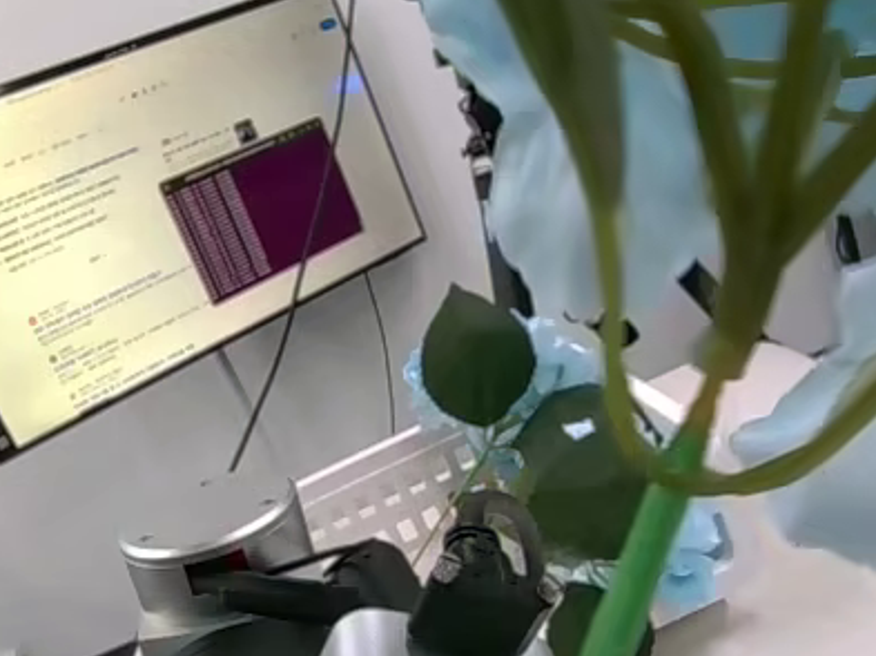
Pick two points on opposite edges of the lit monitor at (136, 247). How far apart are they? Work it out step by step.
Actual size ~ 63.4 cm
Edge pixels: (74, 62), (177, 368)
Size in the image = sqrt((177 - 74)**2 + (368 - 62)**2) = 323 px
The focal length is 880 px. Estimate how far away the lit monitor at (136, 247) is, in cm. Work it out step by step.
Depth = focal length * actual size / size in the image = 880 * 63.4 / 323 = 172.7 cm
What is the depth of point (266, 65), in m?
1.878
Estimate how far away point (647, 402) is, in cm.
61.1
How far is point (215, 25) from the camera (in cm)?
182.1
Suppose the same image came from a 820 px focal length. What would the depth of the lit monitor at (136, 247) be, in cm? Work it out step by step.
Depth = focal length * actual size / size in the image = 820 * 63.4 / 323 = 161.0 cm
